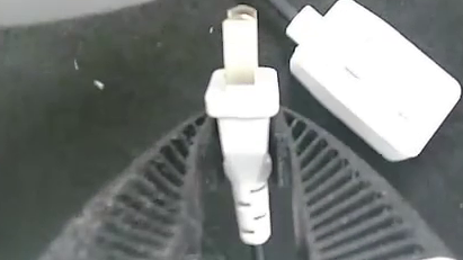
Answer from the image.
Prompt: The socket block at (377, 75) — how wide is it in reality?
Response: ~3.3 centimeters

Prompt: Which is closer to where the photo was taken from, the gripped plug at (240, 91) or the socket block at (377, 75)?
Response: the gripped plug

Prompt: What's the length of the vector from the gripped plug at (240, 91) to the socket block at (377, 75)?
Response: ~5.7 centimeters

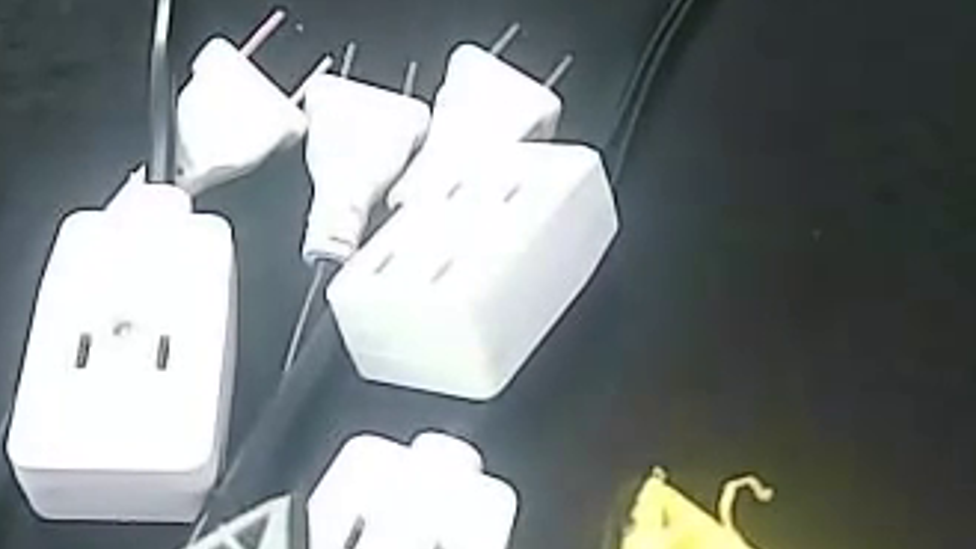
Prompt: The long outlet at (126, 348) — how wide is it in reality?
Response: ~3.1 centimeters

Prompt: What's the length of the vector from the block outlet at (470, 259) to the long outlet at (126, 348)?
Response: ~5.4 centimeters

